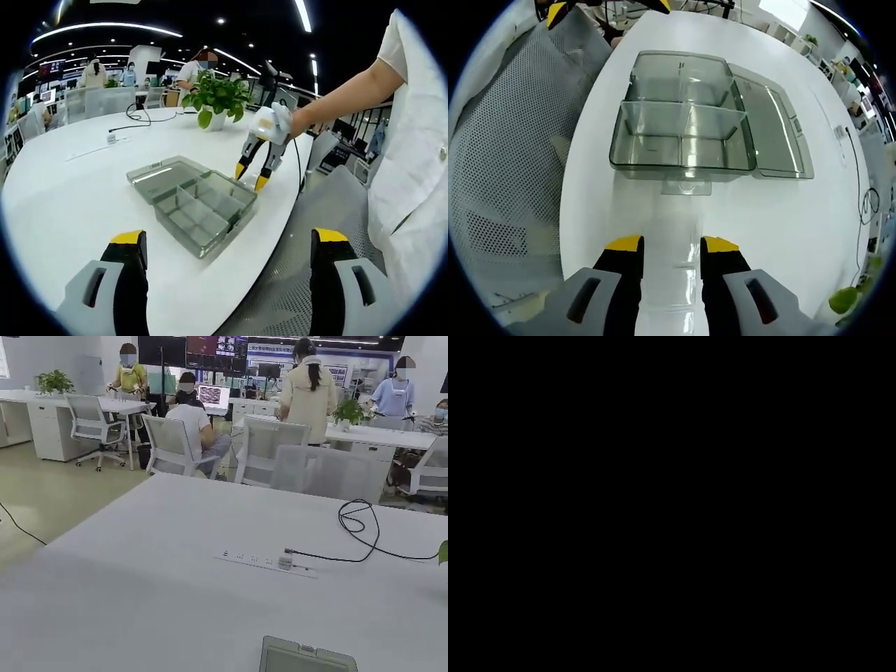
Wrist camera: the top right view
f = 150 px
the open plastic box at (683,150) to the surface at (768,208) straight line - 12 cm
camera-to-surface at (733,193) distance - 15 cm
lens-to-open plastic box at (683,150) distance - 16 cm
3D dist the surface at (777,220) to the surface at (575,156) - 26 cm
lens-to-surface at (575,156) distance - 15 cm
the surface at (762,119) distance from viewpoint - 15 cm
